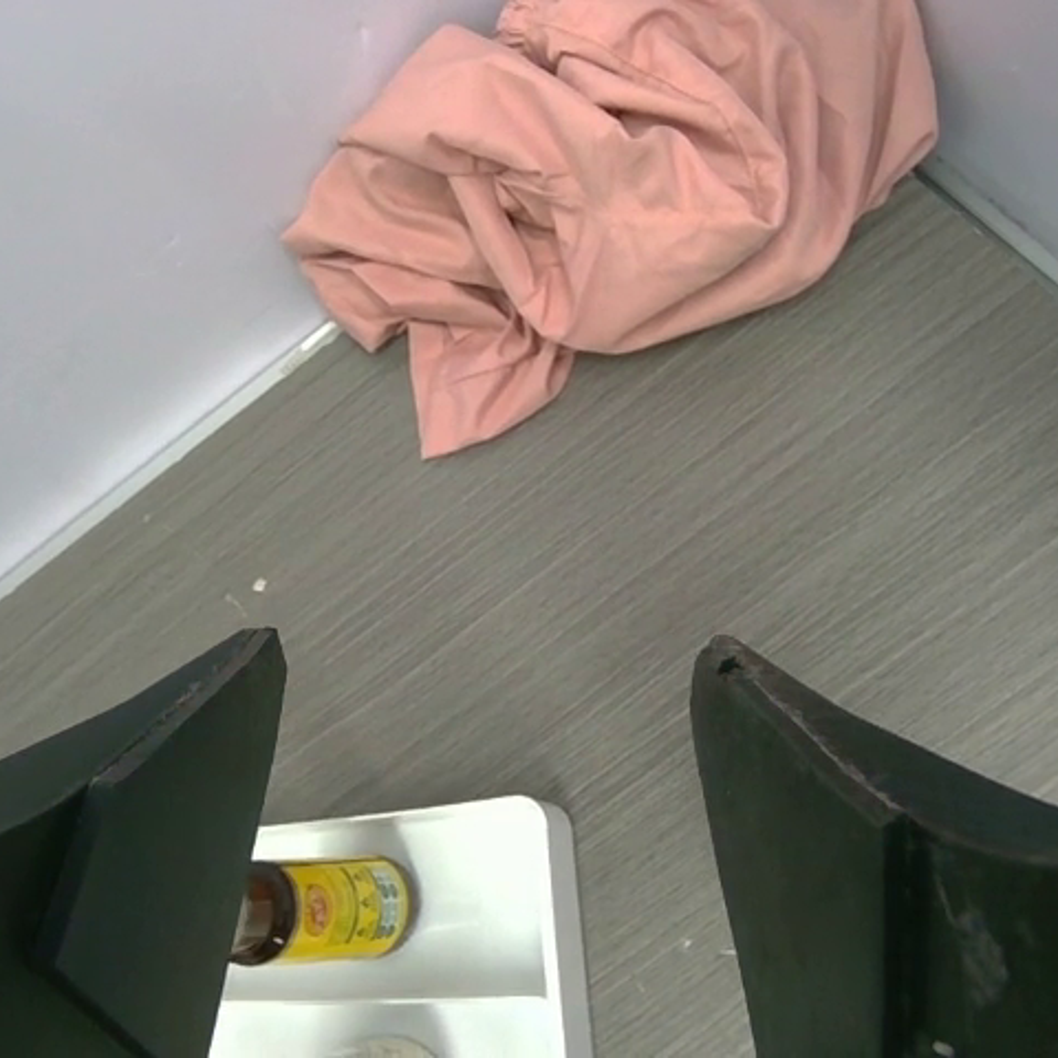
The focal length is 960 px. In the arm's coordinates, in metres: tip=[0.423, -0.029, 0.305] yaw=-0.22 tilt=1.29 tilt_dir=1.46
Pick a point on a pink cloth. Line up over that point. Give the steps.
Pink cloth: pixel (602, 177)
Going straight down, the gripper lands at: (739, 830)
Error right in the image: about -0.015 m
Error up in the image: about 0.261 m
Image right, in the arm's axes = (cos(yaw), sin(yaw)) = (cos(-0.22), sin(-0.22)) = (0.976, -0.218)
Image up, in the arm's axes = (-sin(yaw), cos(yaw)) = (0.218, 0.976)
Move = error right * image right + error up * image up = -0.015 * (0.976, -0.218) + 0.261 * (0.218, 0.976) = (0.042, 0.258) m
Goal = tip + move = (0.423, -0.029) + (0.042, 0.258) = (0.465, 0.229) m
Length of the move = sqrt(0.042^2 + 0.258^2) = 0.261 m
Lined up already (within 0.02 m)? 0.261 >= 0.02, so no
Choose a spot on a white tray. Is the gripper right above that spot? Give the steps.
White tray: pixel (479, 986)
Going straight down, the gripper lands at: (739, 830)
Error right in the image: about -0.117 m
Error up in the image: about -0.060 m
Image right, in the arm's axes = (cos(yaw), sin(yaw)) = (cos(-0.22), sin(-0.22)) = (0.976, -0.218)
Image up, in the arm's axes = (-sin(yaw), cos(yaw)) = (0.218, 0.976)
Move = error right * image right + error up * image up = -0.117 * (0.976, -0.218) + (-0.060) * (0.218, 0.976) = (-0.127, -0.033) m
Goal = tip + move = (0.423, -0.029) + (-0.127, -0.033) = (0.296, -0.062) m
Length of the move = sqrt((-0.127)^2 + (-0.033)^2) = 0.131 m
Lined up (within 0.02 m)? 0.131 >= 0.02, so no
